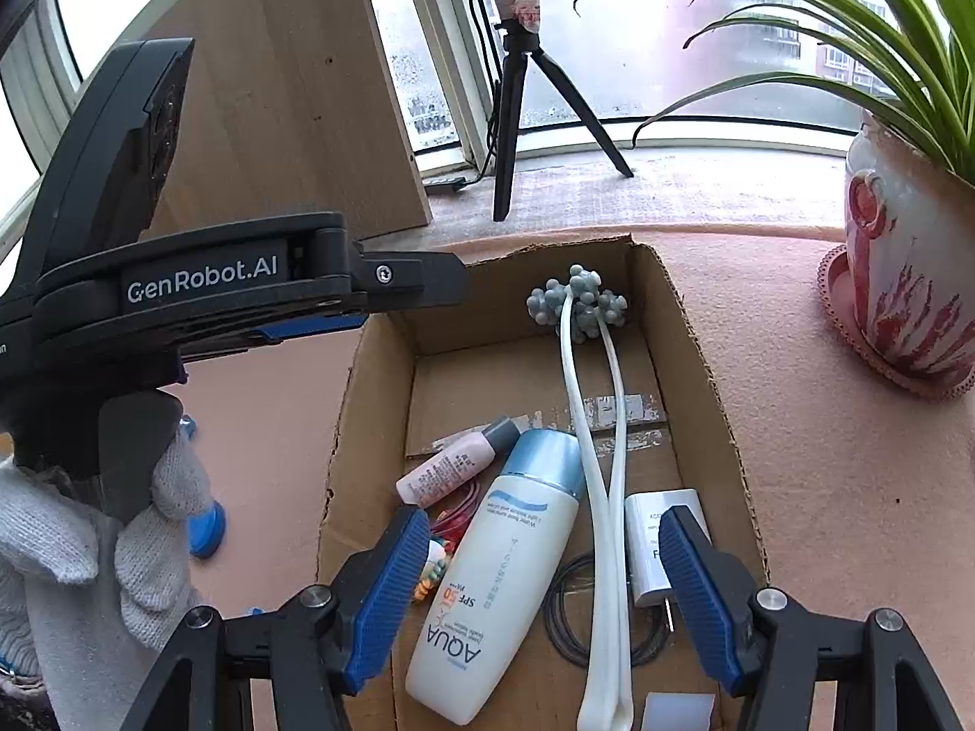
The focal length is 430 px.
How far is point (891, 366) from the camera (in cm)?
21.1
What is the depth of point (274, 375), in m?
0.32
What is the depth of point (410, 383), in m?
0.27
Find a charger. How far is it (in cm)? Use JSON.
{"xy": [642, 506], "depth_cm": 17.7}
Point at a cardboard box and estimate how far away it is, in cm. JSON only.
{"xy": [429, 374], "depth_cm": 27.6}
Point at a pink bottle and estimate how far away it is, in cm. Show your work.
Position in the image: (449, 469)
Edges: (403, 501), (513, 423)
Apparent span = √((513 - 403)² + (501 - 423)²) = 135 px
True span ≈ 7.0 cm
Depth = focal length · true span / apparent span = 430 · 7.0 / 135 = 22.3 cm
